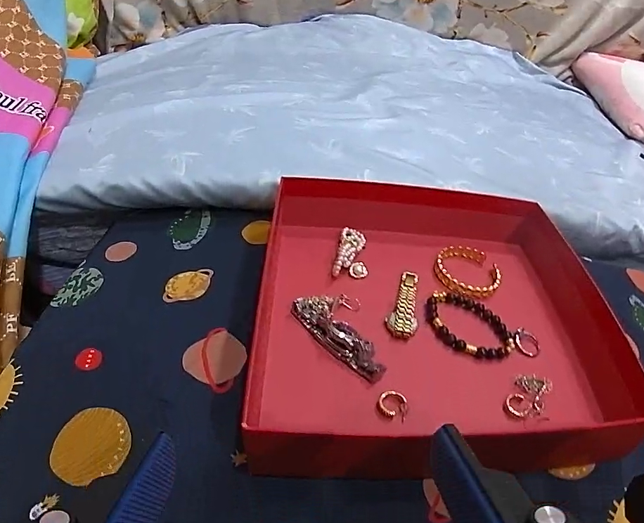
In camera coordinates, the pearl clip located at <349, 261> has a depth of 13.4 in.
Measured point to point, the cloth-covered table located at <172, 394> and the spot at <58, 429> are 3.0 in apart.
Depth-wise, of the blue duvet located at <335, 113> and the red tray located at <609, 317>, the nearer is the red tray.
The segment joining the red tray located at <609, 317> and the pearl clip located at <349, 261> has a length of 8.0 in.
